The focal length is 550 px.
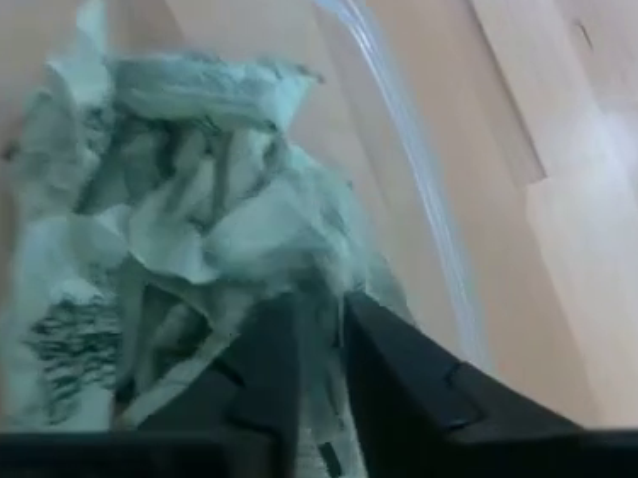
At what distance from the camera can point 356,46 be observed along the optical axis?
16.6cm

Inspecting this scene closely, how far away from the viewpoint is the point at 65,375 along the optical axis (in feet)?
0.331

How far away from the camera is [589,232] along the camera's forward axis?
7.13 inches

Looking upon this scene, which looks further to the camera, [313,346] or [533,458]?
[313,346]

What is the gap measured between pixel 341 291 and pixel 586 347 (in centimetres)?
10.4

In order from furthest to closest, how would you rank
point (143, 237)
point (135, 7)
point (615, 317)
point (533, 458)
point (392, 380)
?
point (615, 317) > point (135, 7) > point (143, 237) > point (392, 380) > point (533, 458)

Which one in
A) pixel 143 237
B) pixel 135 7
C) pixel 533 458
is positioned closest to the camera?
pixel 533 458

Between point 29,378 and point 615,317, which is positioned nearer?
point 29,378

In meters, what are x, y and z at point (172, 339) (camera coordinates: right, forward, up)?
(-0.029, 0.109, -0.020)

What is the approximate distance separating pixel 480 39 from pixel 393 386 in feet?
0.454

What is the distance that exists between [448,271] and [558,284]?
38 mm

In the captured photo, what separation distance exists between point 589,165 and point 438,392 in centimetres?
14.3

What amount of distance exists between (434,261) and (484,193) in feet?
0.091

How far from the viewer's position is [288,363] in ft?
0.252

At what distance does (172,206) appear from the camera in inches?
4.12

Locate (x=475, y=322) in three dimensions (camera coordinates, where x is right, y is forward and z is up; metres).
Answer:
(0.045, 0.163, -0.024)

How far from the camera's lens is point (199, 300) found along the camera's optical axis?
0.106 metres

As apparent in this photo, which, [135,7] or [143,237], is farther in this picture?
[135,7]

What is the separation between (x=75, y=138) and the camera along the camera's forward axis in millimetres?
107

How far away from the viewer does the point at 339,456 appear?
0.358ft

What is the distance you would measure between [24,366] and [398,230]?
4.01 inches

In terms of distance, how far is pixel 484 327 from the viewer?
164 mm

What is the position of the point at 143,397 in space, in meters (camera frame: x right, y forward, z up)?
(-0.034, 0.107, -0.031)
